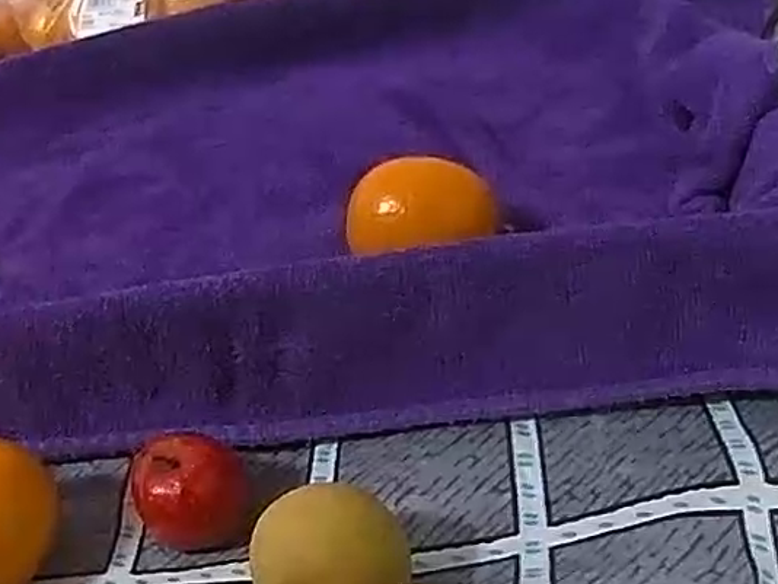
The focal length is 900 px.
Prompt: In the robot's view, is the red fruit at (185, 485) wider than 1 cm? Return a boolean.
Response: true

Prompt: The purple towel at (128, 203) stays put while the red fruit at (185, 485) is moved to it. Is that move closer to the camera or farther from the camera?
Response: farther

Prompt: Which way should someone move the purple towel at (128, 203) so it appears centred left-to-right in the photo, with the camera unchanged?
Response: right

